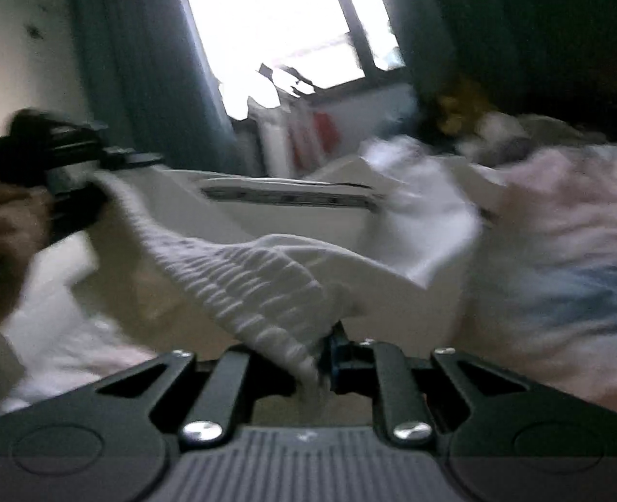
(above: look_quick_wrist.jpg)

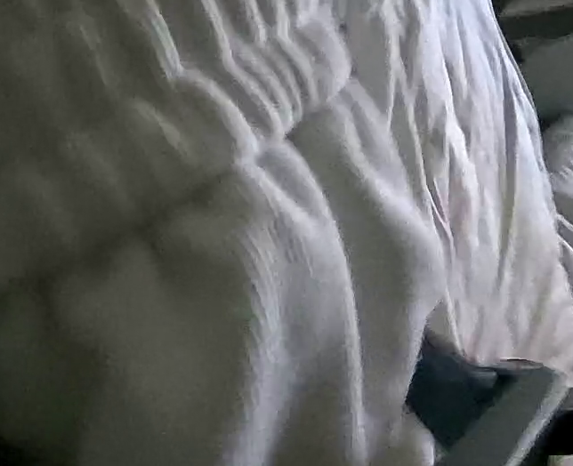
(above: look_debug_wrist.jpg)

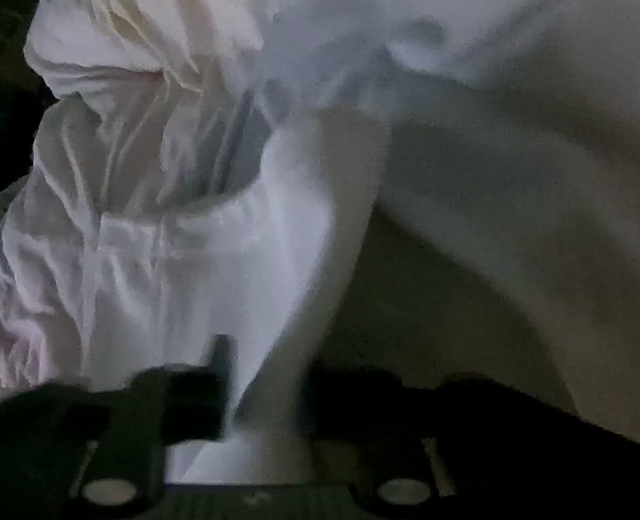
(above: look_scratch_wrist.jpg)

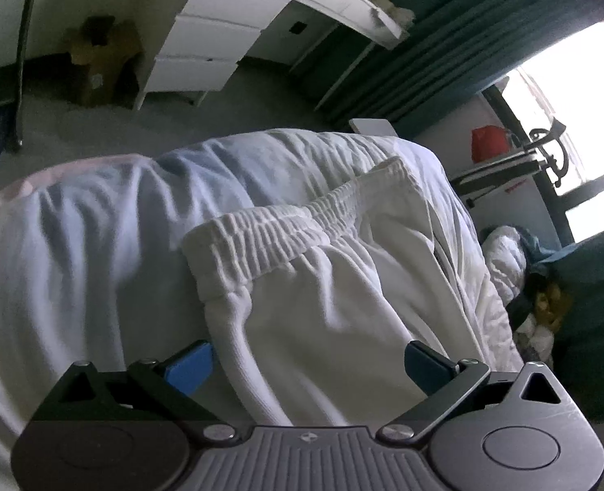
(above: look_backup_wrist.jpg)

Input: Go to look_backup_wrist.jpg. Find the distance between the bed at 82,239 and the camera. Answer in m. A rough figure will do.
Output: 0.15
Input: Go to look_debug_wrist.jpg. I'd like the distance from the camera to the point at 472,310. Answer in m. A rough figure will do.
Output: 0.43
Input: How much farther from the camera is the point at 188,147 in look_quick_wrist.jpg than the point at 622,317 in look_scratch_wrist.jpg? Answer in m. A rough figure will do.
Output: 1.68
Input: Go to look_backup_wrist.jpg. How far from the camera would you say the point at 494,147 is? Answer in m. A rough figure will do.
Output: 1.22
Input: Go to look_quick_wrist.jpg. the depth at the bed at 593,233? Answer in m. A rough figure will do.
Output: 0.37
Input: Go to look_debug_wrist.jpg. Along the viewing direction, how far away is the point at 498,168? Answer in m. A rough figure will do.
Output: 0.50
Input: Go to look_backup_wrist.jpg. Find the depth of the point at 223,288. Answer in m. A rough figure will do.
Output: 0.18
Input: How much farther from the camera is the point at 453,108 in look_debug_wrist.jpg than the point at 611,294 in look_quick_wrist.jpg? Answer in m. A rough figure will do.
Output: 0.16
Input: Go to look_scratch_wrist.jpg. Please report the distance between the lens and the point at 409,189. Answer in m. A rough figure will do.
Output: 0.18
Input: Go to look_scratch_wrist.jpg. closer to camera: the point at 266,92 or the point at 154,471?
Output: point at 154,471
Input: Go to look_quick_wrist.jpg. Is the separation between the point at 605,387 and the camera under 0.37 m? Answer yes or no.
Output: yes
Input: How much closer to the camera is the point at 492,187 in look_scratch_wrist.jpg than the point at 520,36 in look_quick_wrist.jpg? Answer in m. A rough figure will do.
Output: 1.09
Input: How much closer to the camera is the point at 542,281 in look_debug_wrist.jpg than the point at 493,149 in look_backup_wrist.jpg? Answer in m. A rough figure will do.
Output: 0.65
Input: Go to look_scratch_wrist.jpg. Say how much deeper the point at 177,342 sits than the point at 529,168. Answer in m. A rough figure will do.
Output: 0.10
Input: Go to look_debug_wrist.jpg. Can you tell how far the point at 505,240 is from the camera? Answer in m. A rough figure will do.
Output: 0.50
